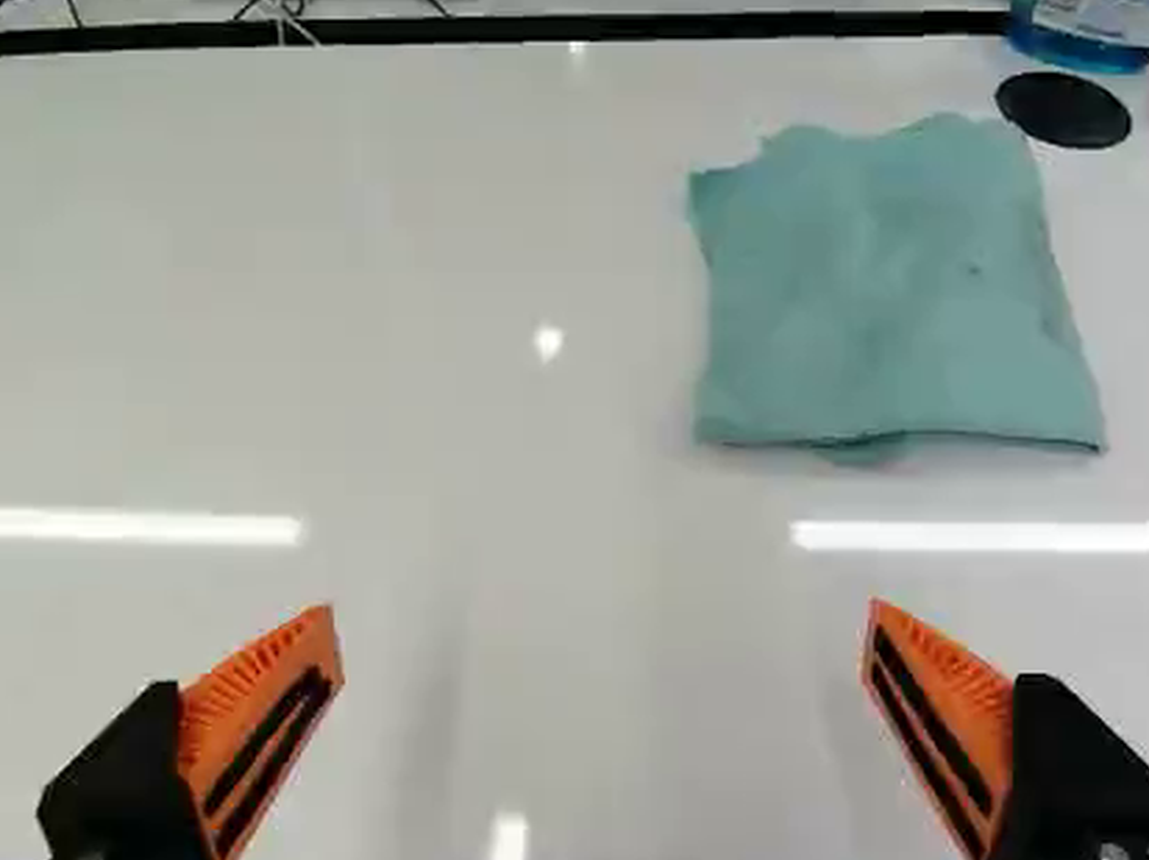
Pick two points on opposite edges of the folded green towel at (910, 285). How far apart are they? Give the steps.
Actual span ≈ 18.9 cm
Edges: (708, 293), (1061, 280)
Span in the image = √((1061 − 708)² + (293 − 280)²) = 353 px
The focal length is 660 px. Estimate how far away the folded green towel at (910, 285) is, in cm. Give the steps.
Depth = focal length × actual span ÷ span in the image = 660 × 18.9 ÷ 353 = 35.3 cm
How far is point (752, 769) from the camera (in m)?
0.247
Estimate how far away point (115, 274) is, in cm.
38.2
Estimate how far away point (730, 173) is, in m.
0.404
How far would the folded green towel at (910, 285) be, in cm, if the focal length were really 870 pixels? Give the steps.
Depth = focal length × actual span ÷ span in the image = 870 × 18.9 ÷ 353 = 46.6 cm
